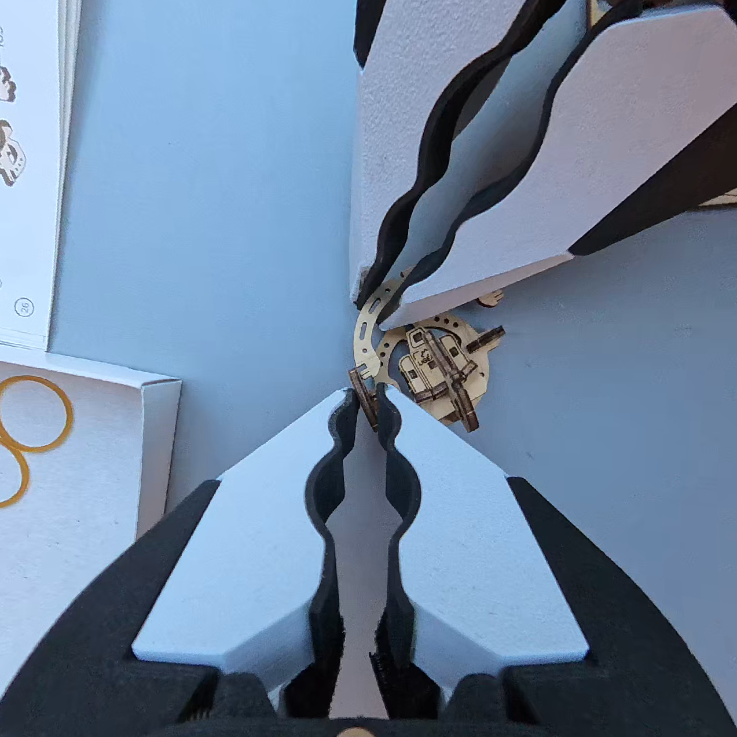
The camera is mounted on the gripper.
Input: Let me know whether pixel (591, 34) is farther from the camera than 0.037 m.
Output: Yes
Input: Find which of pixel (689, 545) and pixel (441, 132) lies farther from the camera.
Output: Pixel (689, 545)
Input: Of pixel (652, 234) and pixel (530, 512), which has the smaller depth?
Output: Pixel (530, 512)
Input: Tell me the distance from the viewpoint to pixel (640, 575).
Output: About 0.175 m
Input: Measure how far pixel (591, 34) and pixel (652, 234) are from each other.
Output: About 0.107 m
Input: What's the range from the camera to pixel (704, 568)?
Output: About 0.176 m
